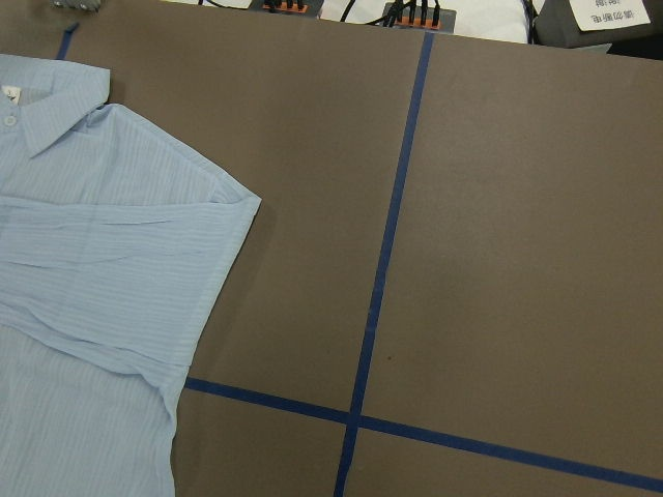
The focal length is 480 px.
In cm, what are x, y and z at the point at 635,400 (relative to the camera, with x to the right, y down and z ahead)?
(25.3, 12.8, 39.9)

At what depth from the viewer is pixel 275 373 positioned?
0.426 m

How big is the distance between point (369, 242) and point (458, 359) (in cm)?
13.2

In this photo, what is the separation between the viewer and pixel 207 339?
440 millimetres

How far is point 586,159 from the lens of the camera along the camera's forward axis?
0.460 m

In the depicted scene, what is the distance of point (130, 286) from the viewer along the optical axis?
45.8 cm

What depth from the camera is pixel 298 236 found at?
1.511 feet

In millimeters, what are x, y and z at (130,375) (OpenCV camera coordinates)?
(-183, 116, 432)

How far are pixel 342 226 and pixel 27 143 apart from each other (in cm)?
35.1

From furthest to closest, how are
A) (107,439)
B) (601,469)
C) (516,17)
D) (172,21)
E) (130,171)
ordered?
(516,17), (172,21), (130,171), (107,439), (601,469)

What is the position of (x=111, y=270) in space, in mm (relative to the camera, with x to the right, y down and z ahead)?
(-214, 23, 464)

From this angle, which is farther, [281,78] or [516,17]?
[516,17]

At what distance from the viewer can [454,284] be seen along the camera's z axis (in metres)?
0.437

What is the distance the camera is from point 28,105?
20.59 inches

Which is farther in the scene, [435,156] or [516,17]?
[516,17]

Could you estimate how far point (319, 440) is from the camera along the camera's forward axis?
1.339ft

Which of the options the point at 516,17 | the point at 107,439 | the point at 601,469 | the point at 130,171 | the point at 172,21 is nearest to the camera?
the point at 601,469

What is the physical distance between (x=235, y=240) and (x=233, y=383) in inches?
5.20

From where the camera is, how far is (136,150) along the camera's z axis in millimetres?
499

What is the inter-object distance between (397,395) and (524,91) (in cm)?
32.5

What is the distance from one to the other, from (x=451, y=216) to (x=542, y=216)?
8.4 centimetres

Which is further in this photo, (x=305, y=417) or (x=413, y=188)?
(x=413, y=188)

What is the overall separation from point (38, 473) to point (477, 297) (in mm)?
415
